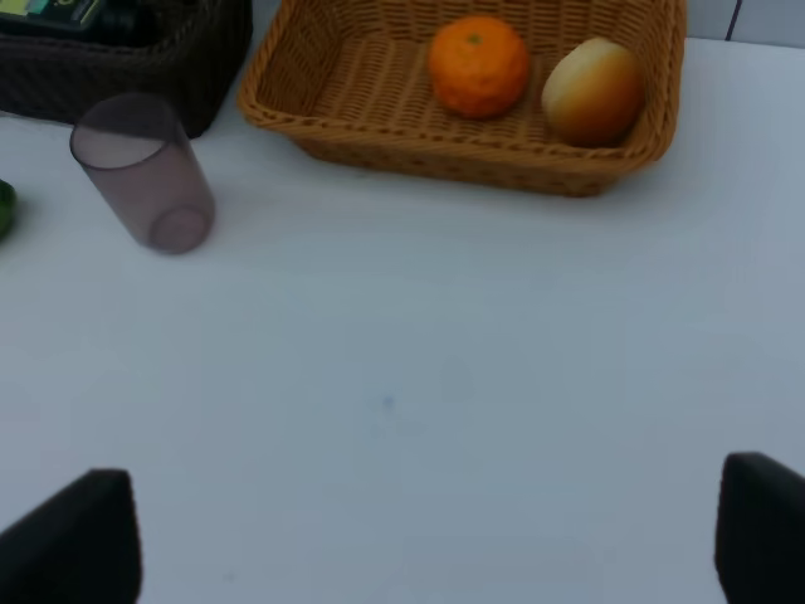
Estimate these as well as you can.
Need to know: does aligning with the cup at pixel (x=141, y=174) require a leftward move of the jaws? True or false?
True
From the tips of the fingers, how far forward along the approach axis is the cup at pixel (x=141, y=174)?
Around 0.371 metres
